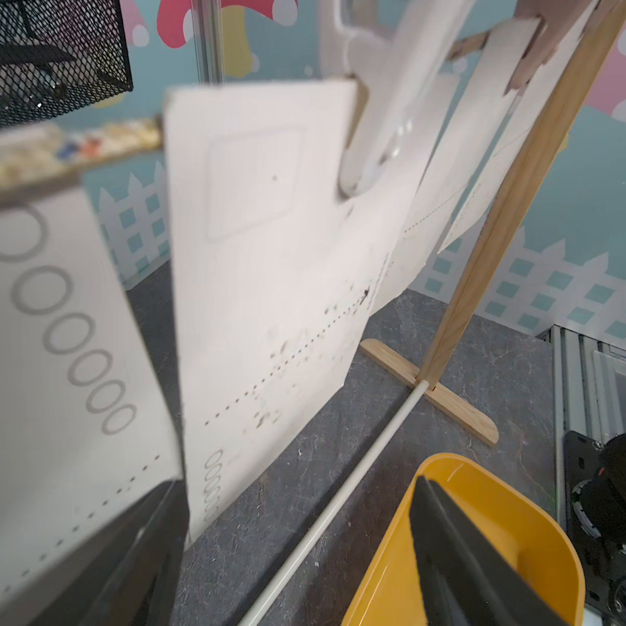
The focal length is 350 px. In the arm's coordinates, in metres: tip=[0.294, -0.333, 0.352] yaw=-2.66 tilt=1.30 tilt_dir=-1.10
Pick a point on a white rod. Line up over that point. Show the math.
White rod: at (283, 577)
Spot straight below the gripper: below the image
Error right in the image: about 0.003 m
Error up in the image: about 0.047 m
Image right, in the arm's axes = (cos(yaw), sin(yaw)) = (cos(-2.66), sin(-2.66)) = (-0.886, -0.463)
Image up, in the arm's axes = (-sin(yaw), cos(yaw)) = (0.463, -0.886)
Move = error right * image right + error up * image up = 0.003 * (-0.886, -0.463) + 0.047 * (0.463, -0.886) = (0.019, -0.043) m
Goal = tip + move = (0.294, -0.333) + (0.019, -0.043) = (0.313, -0.376) m
Distance to move = sqrt(0.019^2 + (-0.043)^2) = 0.047 m
Lined up to begin with (within 0.02 m)? 0.047 >= 0.02, so no
